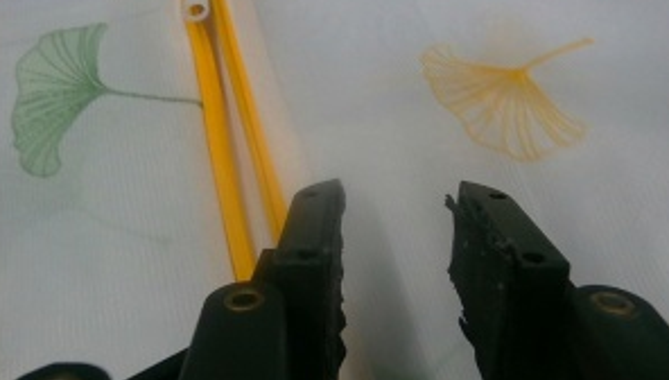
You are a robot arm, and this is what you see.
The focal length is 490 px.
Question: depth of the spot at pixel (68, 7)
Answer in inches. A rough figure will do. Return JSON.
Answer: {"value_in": 7}

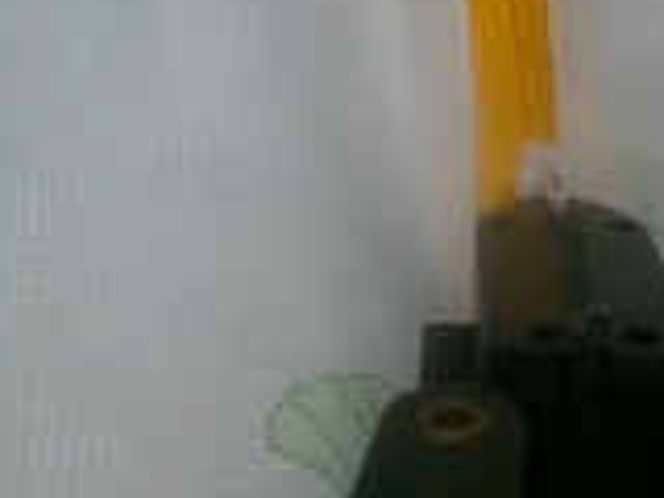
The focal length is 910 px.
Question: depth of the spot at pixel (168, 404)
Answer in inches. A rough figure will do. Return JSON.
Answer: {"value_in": 5}

